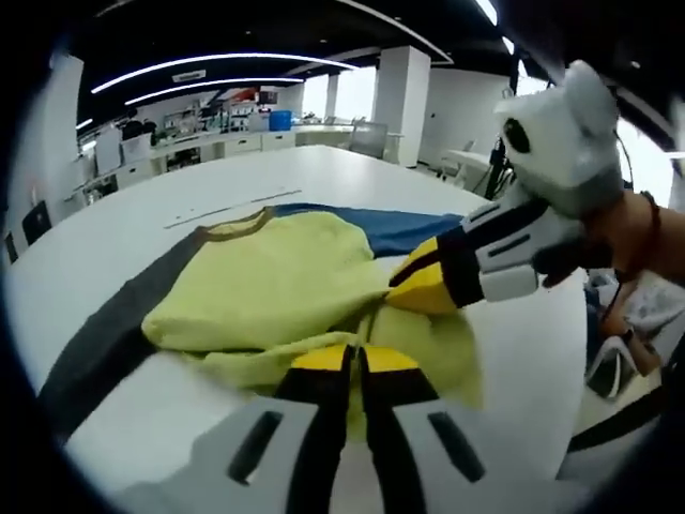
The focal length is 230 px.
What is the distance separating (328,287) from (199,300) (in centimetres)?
13.3

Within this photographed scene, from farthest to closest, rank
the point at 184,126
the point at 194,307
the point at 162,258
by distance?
1. the point at 184,126
2. the point at 162,258
3. the point at 194,307

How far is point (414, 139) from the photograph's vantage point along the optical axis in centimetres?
406.1

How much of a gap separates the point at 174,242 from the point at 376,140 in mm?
2726

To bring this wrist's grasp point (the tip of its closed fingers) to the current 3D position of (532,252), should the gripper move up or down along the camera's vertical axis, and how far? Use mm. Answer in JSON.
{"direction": "up", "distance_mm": 50}

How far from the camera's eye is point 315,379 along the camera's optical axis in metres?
0.080

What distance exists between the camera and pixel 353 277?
0.743 feet

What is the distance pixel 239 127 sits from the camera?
444.6 cm

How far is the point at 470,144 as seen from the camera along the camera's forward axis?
101.40 inches

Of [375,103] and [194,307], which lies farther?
[375,103]

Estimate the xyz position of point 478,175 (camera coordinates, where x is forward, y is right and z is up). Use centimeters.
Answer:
(185.8, 122.9, 74.3)

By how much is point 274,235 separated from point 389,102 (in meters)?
4.521

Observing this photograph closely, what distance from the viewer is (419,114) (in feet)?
12.381

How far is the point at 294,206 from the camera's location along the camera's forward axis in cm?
37.9

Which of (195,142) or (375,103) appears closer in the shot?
(195,142)

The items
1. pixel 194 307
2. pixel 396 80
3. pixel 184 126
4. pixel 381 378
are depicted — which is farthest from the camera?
pixel 184 126

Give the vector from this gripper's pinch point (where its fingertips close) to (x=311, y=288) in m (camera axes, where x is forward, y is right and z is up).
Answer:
(0.091, -0.037, 0.015)

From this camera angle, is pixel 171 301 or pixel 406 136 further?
pixel 406 136

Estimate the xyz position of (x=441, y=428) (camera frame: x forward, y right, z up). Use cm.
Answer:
(4.8, 2.7, -5.3)

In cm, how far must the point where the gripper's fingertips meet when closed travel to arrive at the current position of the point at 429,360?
6.2

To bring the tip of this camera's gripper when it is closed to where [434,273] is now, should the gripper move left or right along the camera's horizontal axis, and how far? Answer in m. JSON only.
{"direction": "right", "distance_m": 0.053}

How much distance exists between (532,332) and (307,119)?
5.814m

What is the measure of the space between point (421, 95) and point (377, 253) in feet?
15.467

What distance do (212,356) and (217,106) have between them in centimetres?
628.9

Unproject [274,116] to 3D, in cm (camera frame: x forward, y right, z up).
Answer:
(213.9, -88.9, 154.8)

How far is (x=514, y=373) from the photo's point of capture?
0.142 m

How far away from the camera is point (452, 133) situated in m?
4.038
